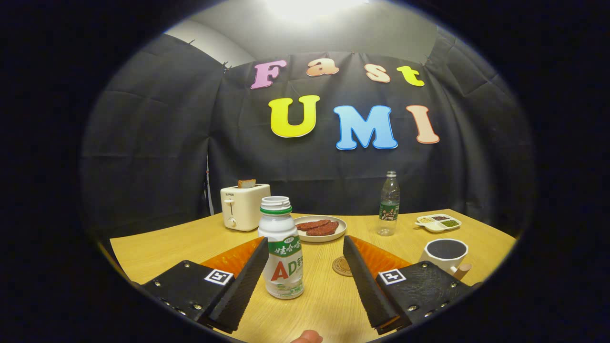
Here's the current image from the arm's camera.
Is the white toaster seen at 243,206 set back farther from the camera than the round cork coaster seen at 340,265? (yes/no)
yes
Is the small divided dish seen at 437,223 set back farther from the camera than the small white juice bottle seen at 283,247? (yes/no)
yes
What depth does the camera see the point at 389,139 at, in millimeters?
766 millimeters
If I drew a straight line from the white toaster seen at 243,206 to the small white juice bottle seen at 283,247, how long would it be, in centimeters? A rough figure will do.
34 centimeters
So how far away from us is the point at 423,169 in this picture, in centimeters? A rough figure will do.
72 centimeters
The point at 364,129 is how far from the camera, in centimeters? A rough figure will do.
79 centimeters
